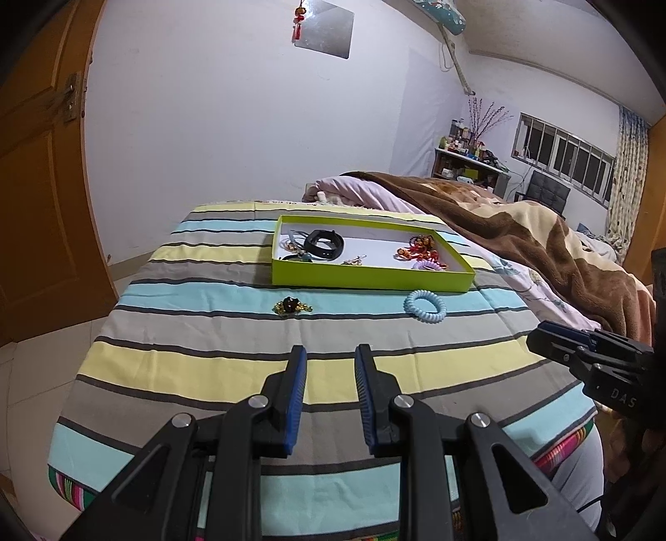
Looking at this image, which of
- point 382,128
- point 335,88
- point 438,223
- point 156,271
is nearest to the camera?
point 156,271

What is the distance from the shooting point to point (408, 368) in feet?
0.73

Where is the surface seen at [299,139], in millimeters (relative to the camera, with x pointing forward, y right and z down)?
(1323, -175, -863)

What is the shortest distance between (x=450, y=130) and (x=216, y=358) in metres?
2.89

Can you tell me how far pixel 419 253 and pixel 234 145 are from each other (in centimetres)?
117.7

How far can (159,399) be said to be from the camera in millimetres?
155

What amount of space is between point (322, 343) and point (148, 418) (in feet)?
0.56

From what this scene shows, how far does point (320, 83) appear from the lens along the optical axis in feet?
3.82

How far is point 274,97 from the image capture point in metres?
1.08

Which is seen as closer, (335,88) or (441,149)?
(335,88)

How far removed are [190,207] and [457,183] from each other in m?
1.47

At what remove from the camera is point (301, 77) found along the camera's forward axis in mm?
1079

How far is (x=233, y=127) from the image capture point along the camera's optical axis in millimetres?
1061

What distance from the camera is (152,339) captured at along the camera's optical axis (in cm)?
20.2

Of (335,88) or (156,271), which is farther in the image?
(335,88)

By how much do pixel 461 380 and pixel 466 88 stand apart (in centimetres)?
305.5

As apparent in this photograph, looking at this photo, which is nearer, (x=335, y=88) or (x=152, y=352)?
(x=152, y=352)

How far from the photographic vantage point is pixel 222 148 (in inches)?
43.08

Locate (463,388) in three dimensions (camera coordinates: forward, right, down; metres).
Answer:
(0.205, 0.127, 0.097)

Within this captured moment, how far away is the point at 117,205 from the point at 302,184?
3.639 ft

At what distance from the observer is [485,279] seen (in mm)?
369

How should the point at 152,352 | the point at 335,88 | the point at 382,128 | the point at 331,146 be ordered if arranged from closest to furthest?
1. the point at 152,352
2. the point at 335,88
3. the point at 331,146
4. the point at 382,128

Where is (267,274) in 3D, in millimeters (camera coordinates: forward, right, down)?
(316, -77, -15)
